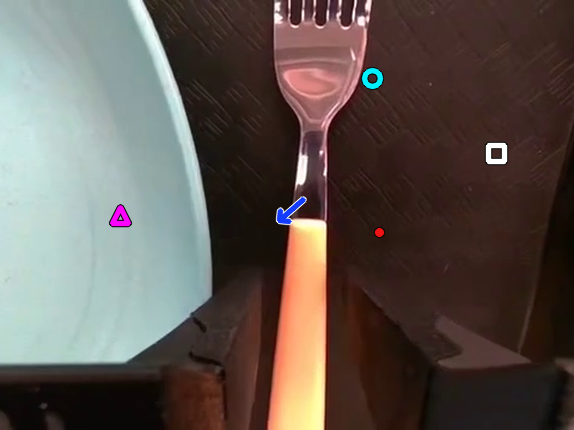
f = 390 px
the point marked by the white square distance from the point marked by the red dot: 3.9 cm.
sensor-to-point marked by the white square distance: 11.2 cm.
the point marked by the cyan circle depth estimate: 10.8 cm.
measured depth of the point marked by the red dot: 11.8 cm.
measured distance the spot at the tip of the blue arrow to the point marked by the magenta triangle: 4.7 cm.
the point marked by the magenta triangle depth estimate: 11.2 cm.
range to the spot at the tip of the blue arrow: 11.8 cm.
